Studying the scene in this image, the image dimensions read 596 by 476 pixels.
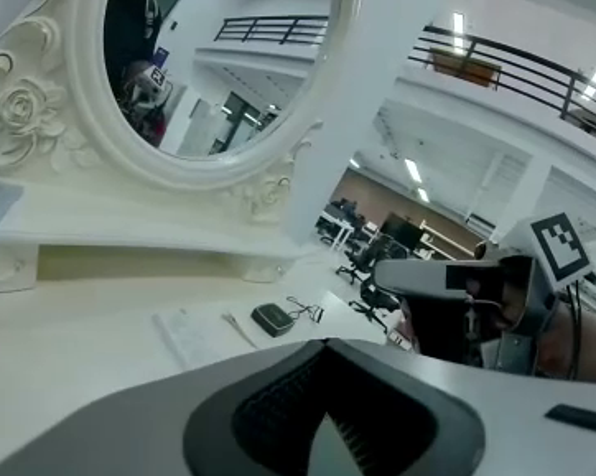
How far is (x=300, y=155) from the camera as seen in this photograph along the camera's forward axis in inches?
24.64

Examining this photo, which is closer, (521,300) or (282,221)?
(521,300)

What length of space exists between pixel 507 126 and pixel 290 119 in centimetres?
263.6

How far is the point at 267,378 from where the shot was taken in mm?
78

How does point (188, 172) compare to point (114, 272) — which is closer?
point (114, 272)

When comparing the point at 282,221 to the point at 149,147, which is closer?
the point at 149,147

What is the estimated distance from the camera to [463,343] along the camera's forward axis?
0.579 ft

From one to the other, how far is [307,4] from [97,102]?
203.09 inches

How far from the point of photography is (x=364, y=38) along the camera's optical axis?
1.758ft

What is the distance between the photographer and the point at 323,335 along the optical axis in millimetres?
511

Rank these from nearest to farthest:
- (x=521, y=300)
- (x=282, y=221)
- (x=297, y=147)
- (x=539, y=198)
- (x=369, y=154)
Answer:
(x=521, y=300) < (x=297, y=147) < (x=282, y=221) < (x=539, y=198) < (x=369, y=154)

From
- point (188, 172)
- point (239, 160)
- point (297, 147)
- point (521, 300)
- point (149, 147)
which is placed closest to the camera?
point (521, 300)

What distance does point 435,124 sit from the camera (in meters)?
2.596

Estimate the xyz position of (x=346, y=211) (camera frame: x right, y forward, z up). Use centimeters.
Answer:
(102.2, 514.1, 55.6)

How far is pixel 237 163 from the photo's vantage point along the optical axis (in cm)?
50.3

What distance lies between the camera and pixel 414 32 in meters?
0.728

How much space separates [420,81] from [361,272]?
117.50 inches

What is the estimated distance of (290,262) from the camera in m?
0.645

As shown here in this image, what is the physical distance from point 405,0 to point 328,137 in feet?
1.826

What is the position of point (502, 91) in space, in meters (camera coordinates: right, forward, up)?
(2.249, 1.969, 1.618)

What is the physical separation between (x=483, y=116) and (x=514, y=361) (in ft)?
9.471

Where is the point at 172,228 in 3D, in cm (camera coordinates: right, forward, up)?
(-21.4, 40.2, 1.5)

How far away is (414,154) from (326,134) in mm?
4027
